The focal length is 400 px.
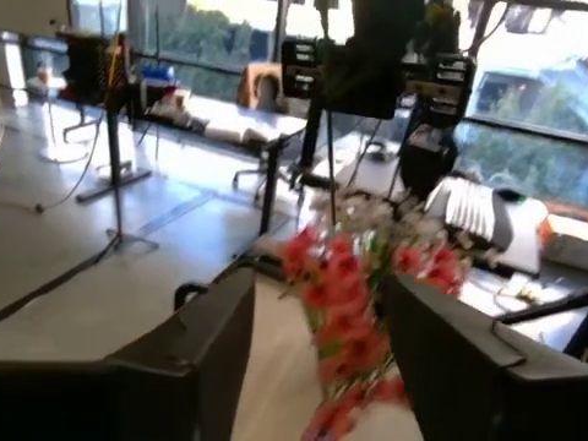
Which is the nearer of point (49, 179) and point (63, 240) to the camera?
point (63, 240)

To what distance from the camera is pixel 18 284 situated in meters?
1.959

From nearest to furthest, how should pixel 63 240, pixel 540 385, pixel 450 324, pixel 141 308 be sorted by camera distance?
pixel 540 385
pixel 450 324
pixel 141 308
pixel 63 240

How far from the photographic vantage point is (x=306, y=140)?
128.7 centimetres

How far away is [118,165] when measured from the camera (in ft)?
9.522

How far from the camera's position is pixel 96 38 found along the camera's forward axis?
2.193 m

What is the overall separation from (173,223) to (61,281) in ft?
2.805

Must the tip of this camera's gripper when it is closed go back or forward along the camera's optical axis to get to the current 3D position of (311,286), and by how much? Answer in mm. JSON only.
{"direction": "forward", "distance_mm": 279}

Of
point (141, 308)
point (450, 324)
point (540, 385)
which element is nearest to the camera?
point (540, 385)

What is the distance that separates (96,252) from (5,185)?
116.2 centimetres

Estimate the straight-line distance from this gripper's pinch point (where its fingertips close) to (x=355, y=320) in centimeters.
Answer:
25.9

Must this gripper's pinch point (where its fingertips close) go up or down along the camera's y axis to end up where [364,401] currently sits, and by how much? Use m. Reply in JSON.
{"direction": "down", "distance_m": 0.136}

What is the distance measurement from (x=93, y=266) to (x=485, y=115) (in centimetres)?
303.3

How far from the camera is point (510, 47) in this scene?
295.8 cm

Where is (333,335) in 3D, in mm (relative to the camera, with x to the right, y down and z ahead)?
(36, 105, 362)

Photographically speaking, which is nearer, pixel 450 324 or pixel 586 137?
pixel 450 324

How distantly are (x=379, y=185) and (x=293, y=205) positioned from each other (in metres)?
1.909

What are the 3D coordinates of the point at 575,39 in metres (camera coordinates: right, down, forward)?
(1.957, -1.260, 2.823)

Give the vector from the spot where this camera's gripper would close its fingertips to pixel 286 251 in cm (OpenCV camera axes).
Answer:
(-1.6, 1.4, 33.1)

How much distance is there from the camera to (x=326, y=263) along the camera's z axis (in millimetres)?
392

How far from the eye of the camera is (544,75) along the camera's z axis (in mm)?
2969

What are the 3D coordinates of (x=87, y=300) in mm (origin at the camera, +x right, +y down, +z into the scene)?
(-1038, 403, 1943)

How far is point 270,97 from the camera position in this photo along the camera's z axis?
3.264 m

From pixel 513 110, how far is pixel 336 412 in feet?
11.163

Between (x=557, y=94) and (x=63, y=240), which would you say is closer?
(x=63, y=240)

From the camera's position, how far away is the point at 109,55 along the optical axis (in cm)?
215.9

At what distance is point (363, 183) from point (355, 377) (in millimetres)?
927
